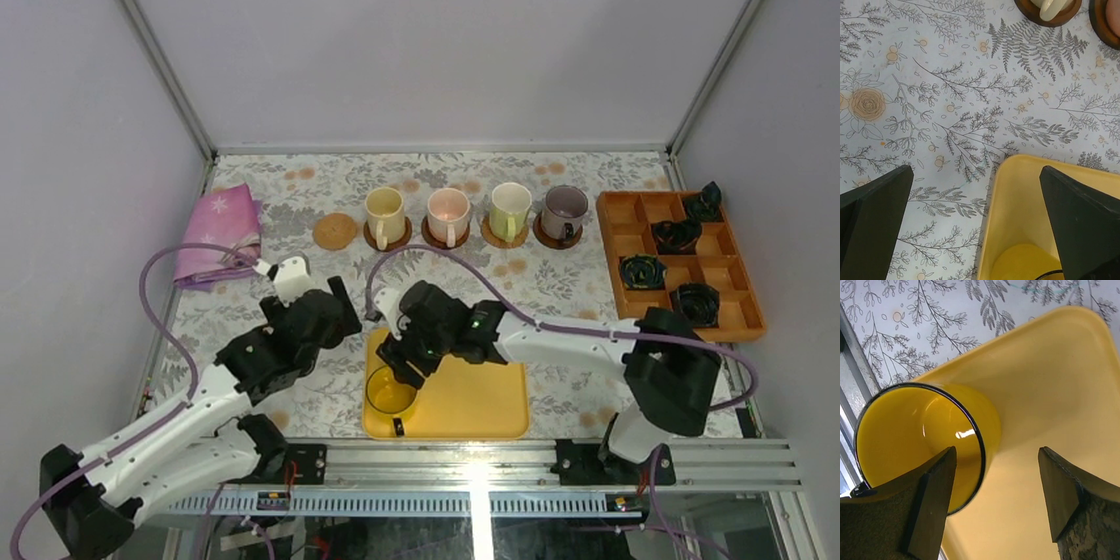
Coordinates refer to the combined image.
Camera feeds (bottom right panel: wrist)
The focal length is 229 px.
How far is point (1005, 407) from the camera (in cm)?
21.2
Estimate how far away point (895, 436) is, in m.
0.175
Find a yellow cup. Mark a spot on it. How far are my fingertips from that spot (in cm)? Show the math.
Where the fingertips would meet: pixel (997, 451), depth ≈ 14.9 cm
Yellow cup: pixel (920, 443), depth ≈ 20.4 cm
Forward = object depth − fingertip depth = 20.4 − 14.9 = 5.5 cm
Right of the fingertips ≈ -6.9 cm
Down from the fingertips ≈ 0.0 cm
Straight-line distance = √(forward² + right² + down²) = √(5.5² + (-6.9)² + 0.0²) = 8.8 cm
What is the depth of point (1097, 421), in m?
0.201
